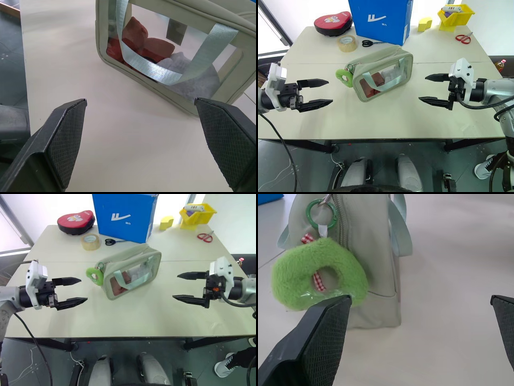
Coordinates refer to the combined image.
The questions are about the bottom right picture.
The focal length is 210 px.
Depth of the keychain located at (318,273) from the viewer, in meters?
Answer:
0.164
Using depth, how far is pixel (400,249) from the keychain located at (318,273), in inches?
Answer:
4.0
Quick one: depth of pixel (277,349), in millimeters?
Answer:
63
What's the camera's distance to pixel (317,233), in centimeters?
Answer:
16.0
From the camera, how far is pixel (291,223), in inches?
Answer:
6.3
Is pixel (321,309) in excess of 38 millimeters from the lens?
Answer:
yes
